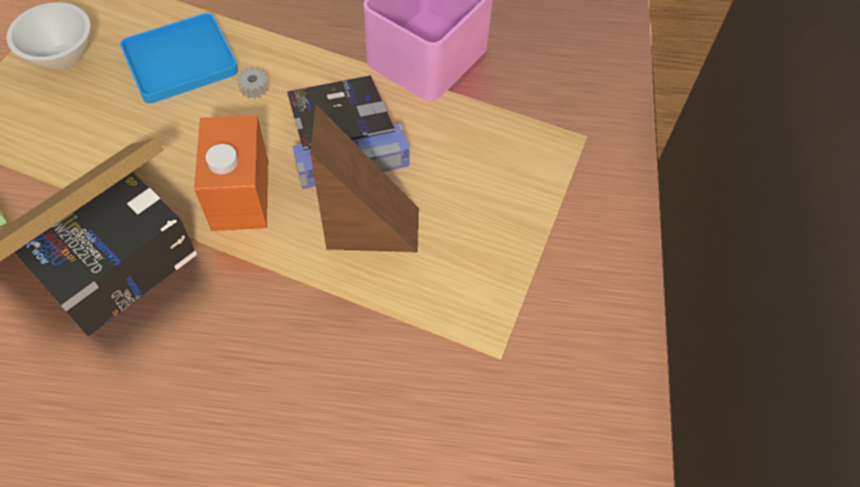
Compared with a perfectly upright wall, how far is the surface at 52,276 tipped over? 90°.
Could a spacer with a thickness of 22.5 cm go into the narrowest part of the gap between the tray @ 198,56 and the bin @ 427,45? No.
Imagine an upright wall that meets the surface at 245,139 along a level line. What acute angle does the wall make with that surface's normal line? 0°.
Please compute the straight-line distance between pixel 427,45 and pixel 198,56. 26.5 cm.
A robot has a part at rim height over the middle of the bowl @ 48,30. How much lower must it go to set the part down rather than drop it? 3.5 cm.
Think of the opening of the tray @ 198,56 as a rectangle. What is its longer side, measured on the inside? 10.0 cm.
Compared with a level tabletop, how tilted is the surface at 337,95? 17°.
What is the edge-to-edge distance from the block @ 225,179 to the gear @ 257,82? 8.1 cm.
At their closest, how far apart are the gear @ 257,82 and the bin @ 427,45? 10.8 cm.
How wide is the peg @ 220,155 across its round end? 2.6 cm.
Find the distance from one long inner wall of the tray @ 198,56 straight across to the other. 8.6 cm.
